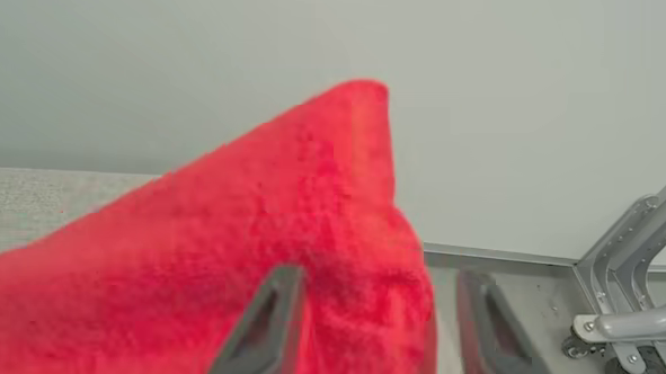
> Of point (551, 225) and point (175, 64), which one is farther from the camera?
point (551, 225)
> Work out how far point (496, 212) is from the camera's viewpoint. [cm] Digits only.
83.4
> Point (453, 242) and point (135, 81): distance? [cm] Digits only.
51.4
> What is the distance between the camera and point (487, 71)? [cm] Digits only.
65.1
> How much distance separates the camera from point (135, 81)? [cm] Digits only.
58.8
